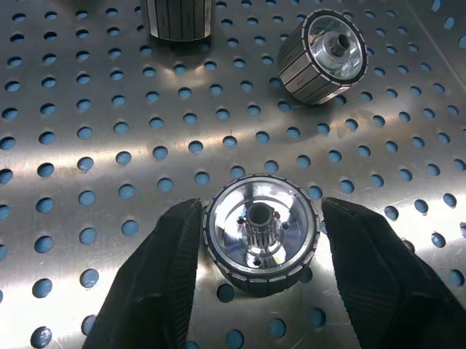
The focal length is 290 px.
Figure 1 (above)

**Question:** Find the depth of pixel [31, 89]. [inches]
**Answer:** 6

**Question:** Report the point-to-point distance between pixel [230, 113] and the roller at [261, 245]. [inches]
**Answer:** 3

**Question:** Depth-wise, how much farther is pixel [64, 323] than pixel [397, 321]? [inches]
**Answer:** 2

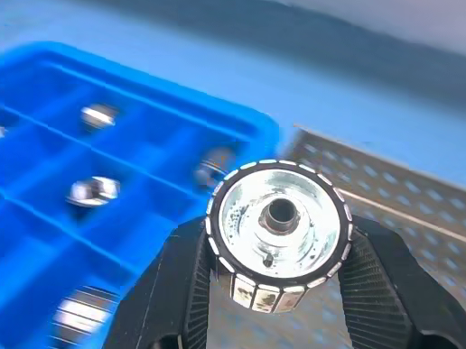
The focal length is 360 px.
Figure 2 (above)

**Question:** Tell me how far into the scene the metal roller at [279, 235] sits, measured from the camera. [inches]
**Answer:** 3

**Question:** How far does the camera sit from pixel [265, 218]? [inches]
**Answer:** 3

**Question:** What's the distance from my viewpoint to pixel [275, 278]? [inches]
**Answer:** 3

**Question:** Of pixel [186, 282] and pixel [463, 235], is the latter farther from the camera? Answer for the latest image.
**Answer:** yes

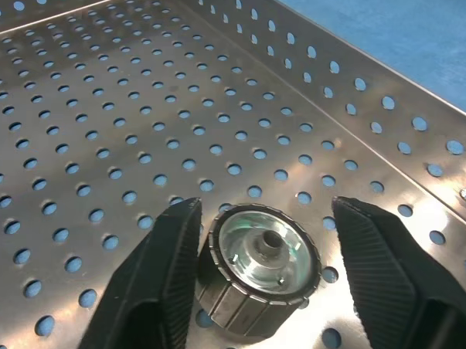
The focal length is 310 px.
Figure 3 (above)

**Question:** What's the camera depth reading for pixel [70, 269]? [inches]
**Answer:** 5

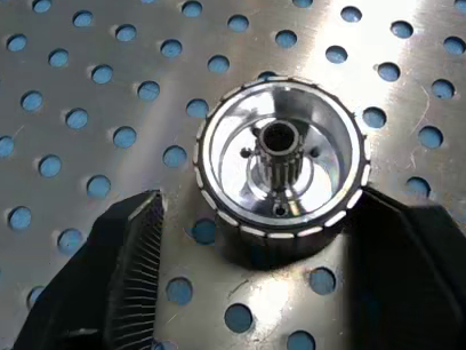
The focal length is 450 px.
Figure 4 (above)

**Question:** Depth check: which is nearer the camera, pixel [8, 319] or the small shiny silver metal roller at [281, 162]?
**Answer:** small shiny silver metal roller at [281, 162]

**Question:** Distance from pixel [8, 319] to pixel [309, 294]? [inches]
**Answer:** 3

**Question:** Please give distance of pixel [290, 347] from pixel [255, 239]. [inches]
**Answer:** 1

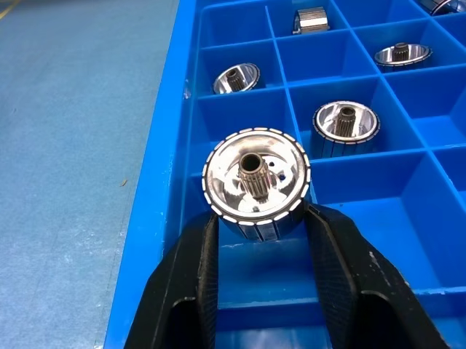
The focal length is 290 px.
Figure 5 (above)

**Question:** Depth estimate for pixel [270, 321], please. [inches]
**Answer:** 4

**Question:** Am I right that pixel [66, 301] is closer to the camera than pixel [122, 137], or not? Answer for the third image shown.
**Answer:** yes

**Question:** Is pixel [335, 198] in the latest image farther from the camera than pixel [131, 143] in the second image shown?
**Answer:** no

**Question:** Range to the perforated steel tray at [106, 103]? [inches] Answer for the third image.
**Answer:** 7

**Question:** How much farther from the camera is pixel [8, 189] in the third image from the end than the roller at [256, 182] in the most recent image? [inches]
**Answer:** 2

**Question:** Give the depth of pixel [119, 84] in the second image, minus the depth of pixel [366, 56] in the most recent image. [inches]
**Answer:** 4

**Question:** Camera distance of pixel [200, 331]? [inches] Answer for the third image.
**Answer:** 4

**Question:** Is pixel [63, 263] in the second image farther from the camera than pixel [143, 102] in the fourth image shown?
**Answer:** yes

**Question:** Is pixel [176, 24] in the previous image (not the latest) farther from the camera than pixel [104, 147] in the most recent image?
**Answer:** no

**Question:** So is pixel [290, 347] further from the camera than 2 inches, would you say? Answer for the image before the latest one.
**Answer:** yes

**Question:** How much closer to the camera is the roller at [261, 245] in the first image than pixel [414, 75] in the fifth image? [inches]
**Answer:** 2

